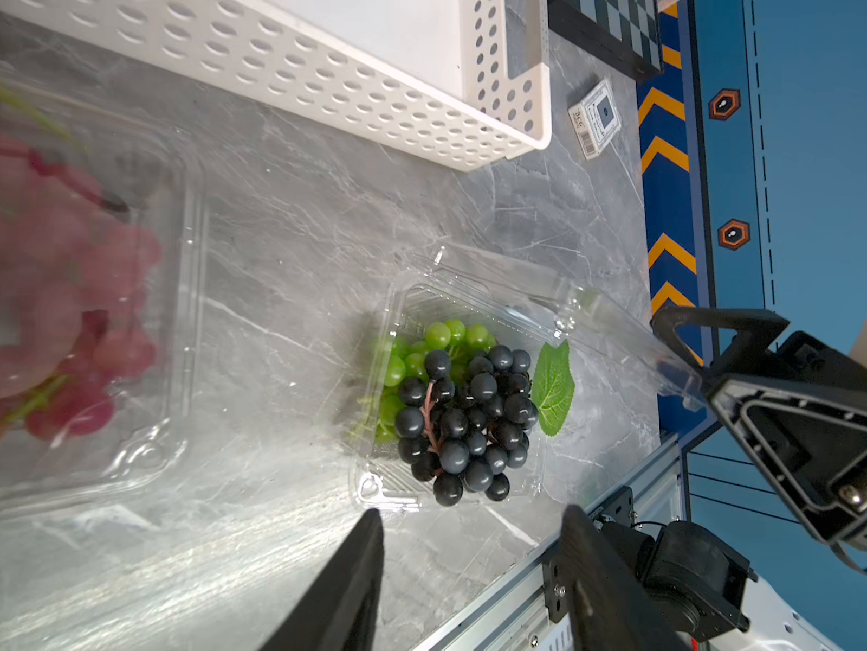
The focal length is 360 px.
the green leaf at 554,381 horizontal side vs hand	right
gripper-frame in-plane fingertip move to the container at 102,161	left 17.4 cm; up 7.3 cm
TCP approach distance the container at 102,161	12.1 cm
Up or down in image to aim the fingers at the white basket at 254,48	up
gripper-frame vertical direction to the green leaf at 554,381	down
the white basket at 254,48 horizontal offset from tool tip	left 10.3 cm
